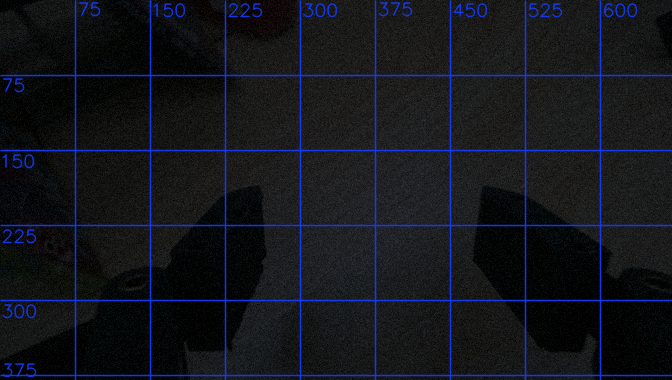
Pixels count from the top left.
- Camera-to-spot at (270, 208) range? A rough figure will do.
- 146 mm
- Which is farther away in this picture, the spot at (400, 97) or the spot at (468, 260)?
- The spot at (400, 97)
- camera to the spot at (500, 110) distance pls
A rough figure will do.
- 172 mm
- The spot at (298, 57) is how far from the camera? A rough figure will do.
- 219 mm
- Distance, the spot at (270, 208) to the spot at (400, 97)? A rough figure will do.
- 94 mm
